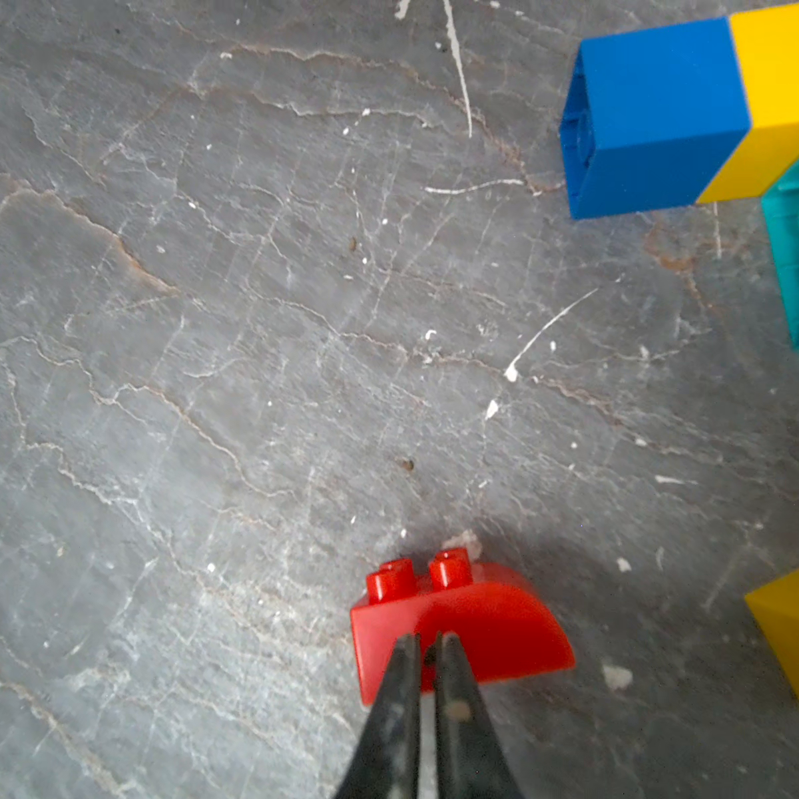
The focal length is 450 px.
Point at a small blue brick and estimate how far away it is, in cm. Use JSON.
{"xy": [653, 128], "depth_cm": 11.1}
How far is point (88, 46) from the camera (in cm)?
17.8
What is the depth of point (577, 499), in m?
0.129
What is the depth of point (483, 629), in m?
0.099
